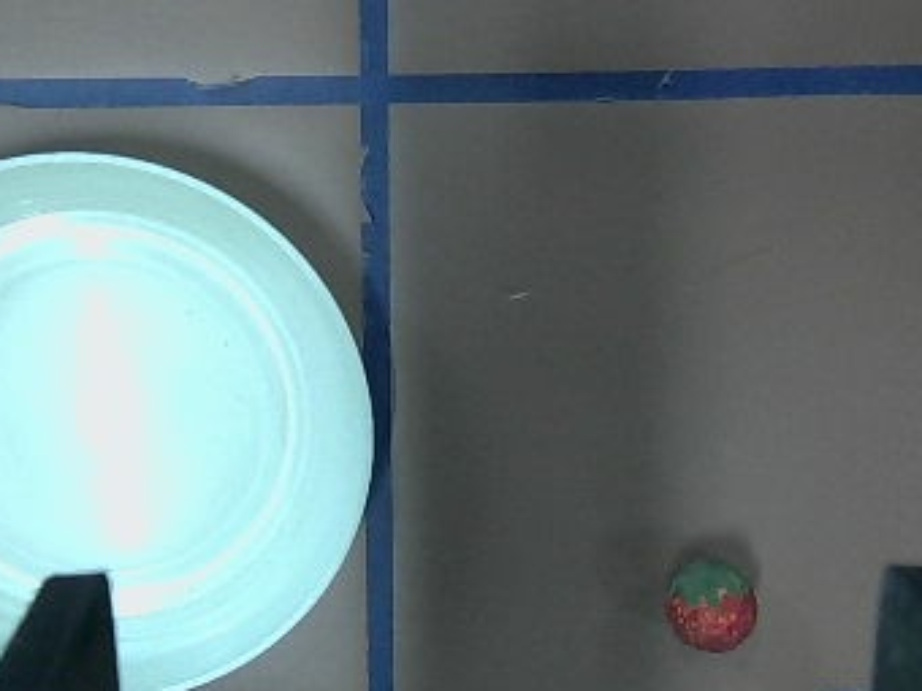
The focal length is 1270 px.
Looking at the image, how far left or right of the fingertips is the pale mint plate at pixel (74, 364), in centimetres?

Left by 13.3 cm.

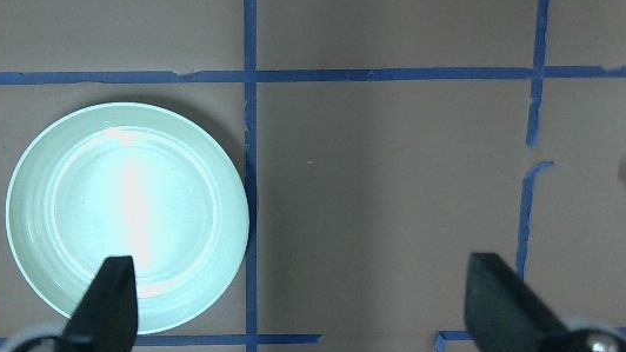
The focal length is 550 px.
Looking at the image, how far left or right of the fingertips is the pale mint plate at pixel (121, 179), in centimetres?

Left by 13.4 cm.

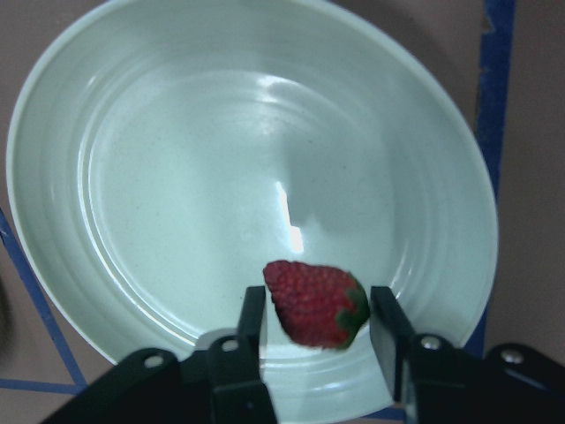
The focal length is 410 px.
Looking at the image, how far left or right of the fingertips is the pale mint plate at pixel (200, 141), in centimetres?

Left by 4.8 cm.

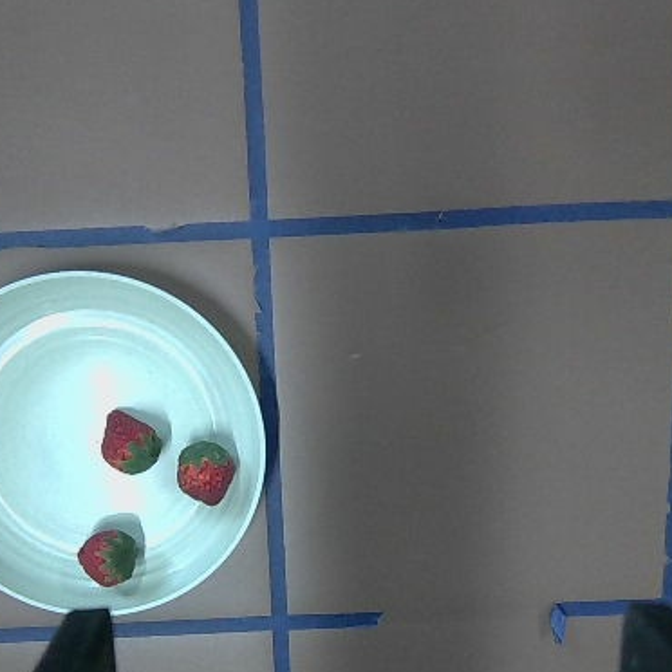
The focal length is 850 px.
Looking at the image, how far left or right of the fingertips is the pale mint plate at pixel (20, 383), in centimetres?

Left by 18.0 cm.

